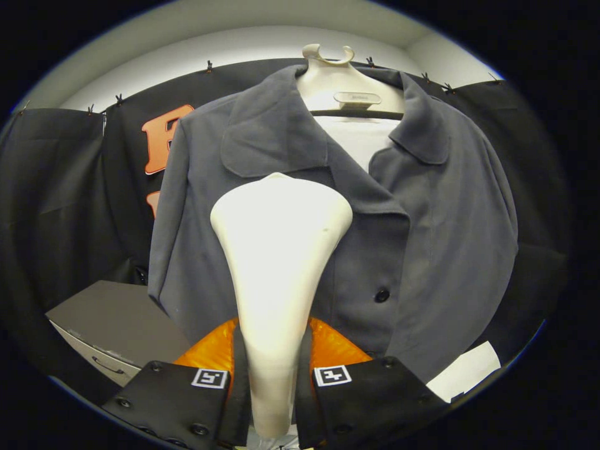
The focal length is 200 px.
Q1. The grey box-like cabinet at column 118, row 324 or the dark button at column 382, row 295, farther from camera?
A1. The grey box-like cabinet.

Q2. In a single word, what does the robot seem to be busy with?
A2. Hanging

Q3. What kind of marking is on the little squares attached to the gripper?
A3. Black and white fiducial-style patterns

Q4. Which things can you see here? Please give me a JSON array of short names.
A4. ["grey jacket", "cream hanger-like object with a hook", "long cream object", "grey cabinet", "black curtains", "orange letter", "gripper jaws", "black and white markers", "clips"]

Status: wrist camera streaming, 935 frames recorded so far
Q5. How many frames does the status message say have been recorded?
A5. The status message says 935 frames have been recorded.

